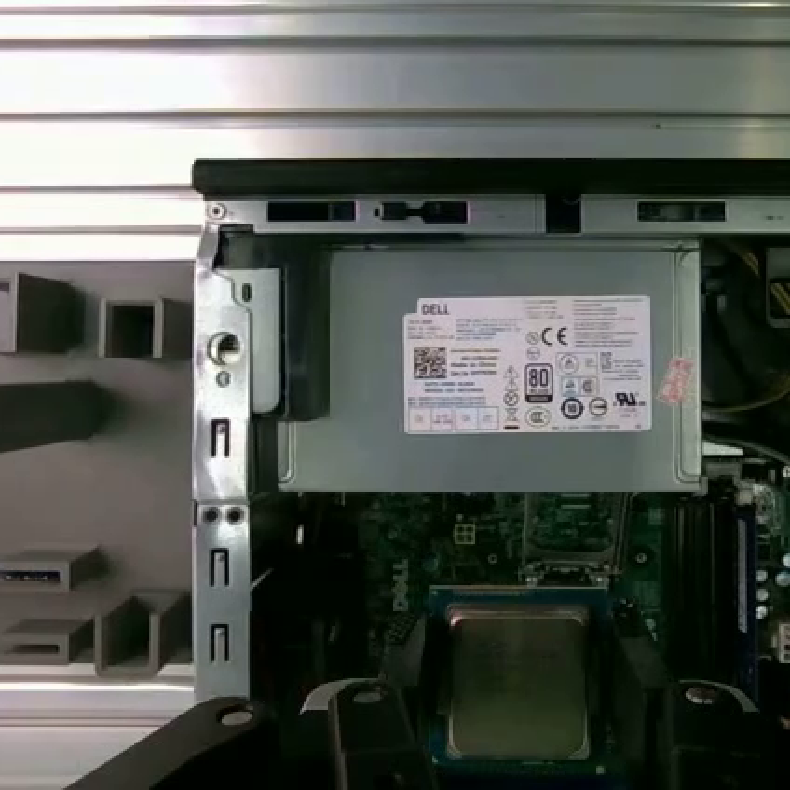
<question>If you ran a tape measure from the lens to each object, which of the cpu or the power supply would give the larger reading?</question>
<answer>the power supply</answer>
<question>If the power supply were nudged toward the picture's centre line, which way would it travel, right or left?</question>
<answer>left</answer>
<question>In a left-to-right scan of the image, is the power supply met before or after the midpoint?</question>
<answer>after</answer>
